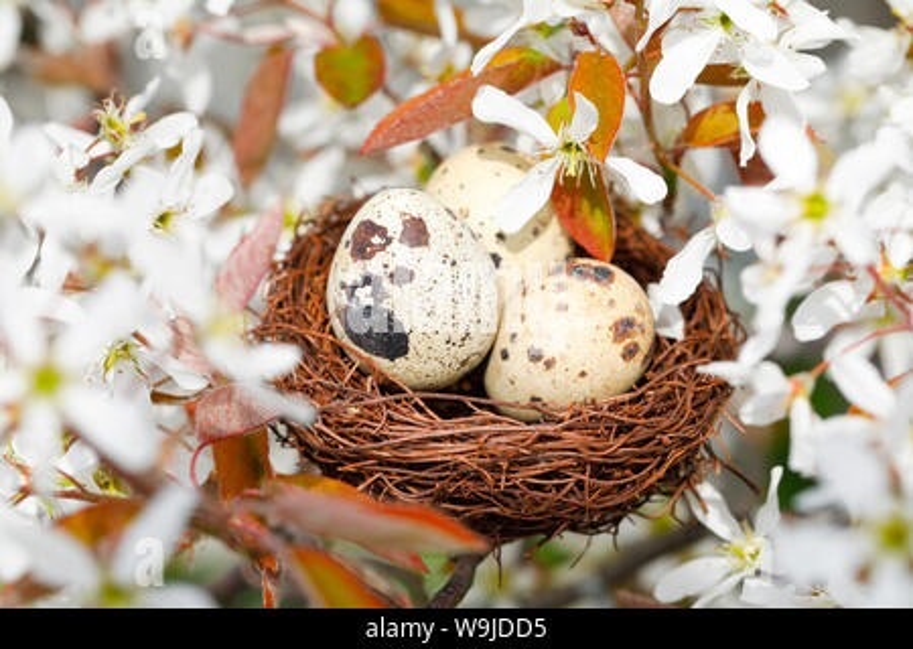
Question: How far into the scene is the green leaf at x=457, y=98, counting from the camera? (in m) No need to be exact.
Answer: Around 0.24 metres

Question: Can I get the width of the speckled quail egg at x=412, y=291? (in m) No need to be exact.
Answer: Around 0.03 metres

Question: How long is the green leaf at x=457, y=98? (in m) No need to be exact.
Answer: Around 0.04 metres

